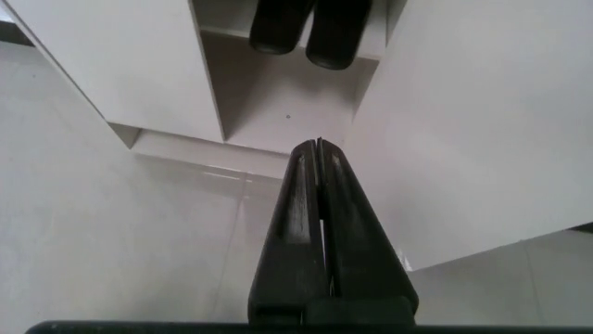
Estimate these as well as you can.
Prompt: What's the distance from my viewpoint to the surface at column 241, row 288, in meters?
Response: Around 0.622 meters.

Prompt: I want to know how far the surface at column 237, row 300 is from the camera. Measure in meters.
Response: Around 0.615 meters.

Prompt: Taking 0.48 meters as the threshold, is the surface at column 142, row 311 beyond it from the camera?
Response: Yes.

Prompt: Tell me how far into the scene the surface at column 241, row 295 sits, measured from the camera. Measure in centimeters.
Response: Around 61.6 centimeters.

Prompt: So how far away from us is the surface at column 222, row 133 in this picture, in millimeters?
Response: Around 638 millimeters.

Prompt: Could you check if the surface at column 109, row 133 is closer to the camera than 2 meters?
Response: Yes.

